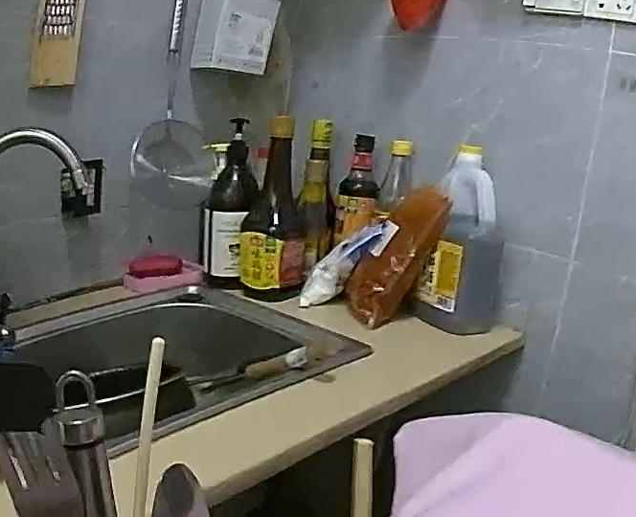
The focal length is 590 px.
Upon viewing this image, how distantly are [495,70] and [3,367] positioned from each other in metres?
0.808

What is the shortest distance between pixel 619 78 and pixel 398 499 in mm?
597

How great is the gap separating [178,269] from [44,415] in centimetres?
81.1

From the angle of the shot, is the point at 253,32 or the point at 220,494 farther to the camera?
the point at 253,32

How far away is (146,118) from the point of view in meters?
0.911

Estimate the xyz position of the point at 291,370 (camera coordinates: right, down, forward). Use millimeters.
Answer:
(-29, 119, 632)

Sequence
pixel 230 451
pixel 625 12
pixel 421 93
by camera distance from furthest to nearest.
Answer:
1. pixel 421 93
2. pixel 625 12
3. pixel 230 451

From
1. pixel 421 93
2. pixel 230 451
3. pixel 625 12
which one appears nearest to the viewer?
pixel 230 451

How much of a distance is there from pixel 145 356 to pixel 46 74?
1.454 ft

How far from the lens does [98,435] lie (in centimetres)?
19.2

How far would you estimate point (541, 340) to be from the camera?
79.7 cm

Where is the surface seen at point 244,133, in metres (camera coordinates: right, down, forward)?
(-0.120, -0.200, 0.919)

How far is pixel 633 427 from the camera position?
0.709 m

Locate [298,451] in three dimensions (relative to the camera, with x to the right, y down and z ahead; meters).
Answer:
(-0.020, 0.166, 0.494)

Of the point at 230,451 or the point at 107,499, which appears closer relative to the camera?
the point at 107,499

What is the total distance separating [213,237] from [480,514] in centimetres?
63.9

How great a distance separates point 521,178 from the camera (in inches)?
31.46

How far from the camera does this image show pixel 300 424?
1.728ft

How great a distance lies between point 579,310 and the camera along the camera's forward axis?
75.6 cm

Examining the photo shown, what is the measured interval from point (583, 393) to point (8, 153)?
2.941ft

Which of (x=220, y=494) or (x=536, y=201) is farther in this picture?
(x=536, y=201)

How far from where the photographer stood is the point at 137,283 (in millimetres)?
909

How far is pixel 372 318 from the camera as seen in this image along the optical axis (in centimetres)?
79.2
